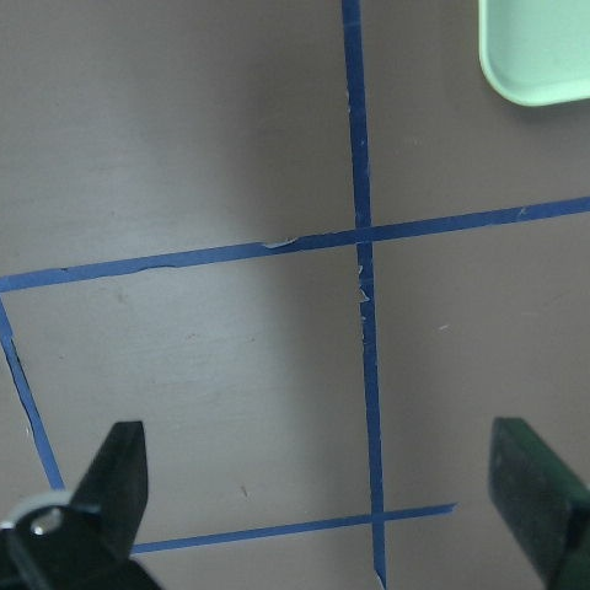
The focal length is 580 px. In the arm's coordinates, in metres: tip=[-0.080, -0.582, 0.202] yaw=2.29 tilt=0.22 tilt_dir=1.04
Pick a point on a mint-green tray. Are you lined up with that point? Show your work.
Mint-green tray: at (548, 52)
Spot straight below the gripper: (275, 216)
Gap right in the image ≈ 0.156 m
Gap up in the image ≈ 0.090 m
Image right, in the arm's axes = (cos(yaw), sin(yaw)) = (cos(2.29), sin(2.29)) = (-0.659, 0.752)
Image up, in the arm's axes = (-sin(yaw), cos(yaw)) = (-0.752, -0.659)
Move = gap right × image right + gap up × image up = 0.156 × (-0.659, 0.752) + 0.090 × (-0.752, -0.659) = (-0.170, 0.058) m
Goal = tip + move = (-0.080, -0.582) + (-0.170, 0.058) = (-0.250, -0.524) m
Distance to move = √((-0.170)² + 0.058²) = 0.180 m
Lined up (within 0.02 m)? 0.180 ≥ 0.02, so no
